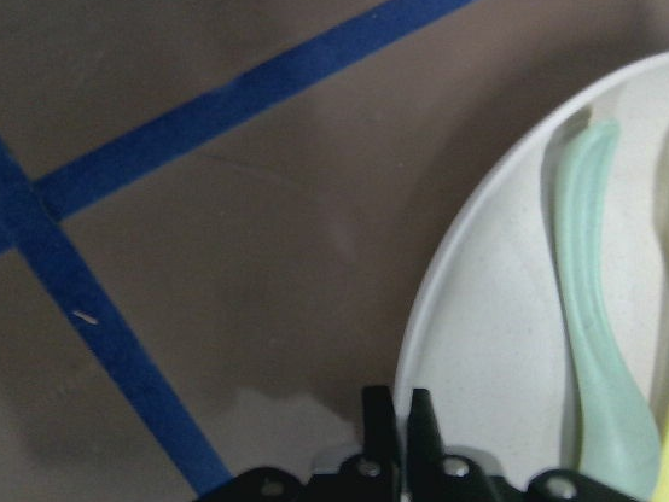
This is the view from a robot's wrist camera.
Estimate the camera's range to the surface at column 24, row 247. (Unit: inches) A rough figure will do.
Close to 5 in.
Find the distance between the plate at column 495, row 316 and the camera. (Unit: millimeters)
181 mm.
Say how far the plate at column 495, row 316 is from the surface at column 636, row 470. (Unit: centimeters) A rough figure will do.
My estimate is 9 cm.
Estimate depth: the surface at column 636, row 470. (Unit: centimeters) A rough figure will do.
About 21 cm from the camera.
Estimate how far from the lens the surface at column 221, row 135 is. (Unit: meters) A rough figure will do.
I'd say 0.14 m.
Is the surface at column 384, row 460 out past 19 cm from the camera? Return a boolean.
false
